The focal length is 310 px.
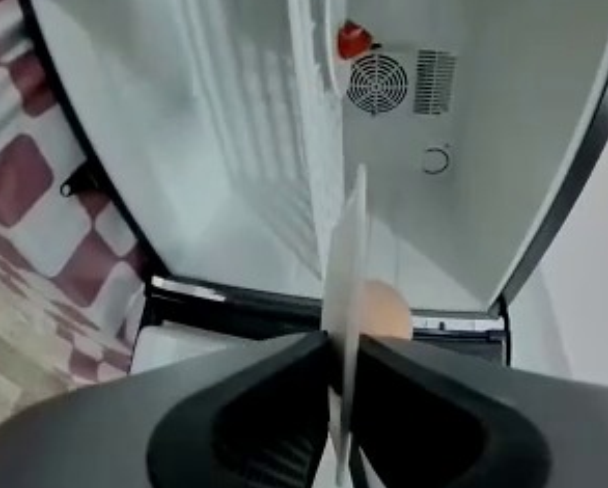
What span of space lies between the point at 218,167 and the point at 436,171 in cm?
34.6

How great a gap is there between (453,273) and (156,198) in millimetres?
378

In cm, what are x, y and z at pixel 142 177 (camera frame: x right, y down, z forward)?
(-18.9, -7.2, 34.3)

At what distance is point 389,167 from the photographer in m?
0.452

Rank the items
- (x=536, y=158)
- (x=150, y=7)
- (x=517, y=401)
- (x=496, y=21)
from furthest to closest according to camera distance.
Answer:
(x=150, y=7) → (x=496, y=21) → (x=536, y=158) → (x=517, y=401)

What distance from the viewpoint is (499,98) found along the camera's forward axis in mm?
258

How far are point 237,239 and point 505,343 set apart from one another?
36.8 centimetres

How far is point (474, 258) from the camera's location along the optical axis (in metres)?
0.351

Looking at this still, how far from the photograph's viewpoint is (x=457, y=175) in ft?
1.370

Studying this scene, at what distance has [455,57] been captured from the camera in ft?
0.992

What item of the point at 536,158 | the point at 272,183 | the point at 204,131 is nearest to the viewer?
the point at 536,158

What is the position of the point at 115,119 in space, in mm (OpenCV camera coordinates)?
(-198, -121, 286)

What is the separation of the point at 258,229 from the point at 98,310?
239 mm

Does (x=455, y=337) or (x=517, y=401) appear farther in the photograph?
(x=455, y=337)

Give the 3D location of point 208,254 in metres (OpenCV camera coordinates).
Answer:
(-0.135, 0.016, 0.445)

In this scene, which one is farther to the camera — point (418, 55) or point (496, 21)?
point (418, 55)

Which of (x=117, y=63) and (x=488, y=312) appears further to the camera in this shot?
(x=488, y=312)

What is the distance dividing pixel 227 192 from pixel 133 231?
0.181m

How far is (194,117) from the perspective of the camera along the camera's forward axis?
41.1 cm

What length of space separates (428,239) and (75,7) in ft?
1.536

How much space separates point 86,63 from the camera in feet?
0.765

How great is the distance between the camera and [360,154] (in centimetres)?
44.8

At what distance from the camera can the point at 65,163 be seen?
29.1cm
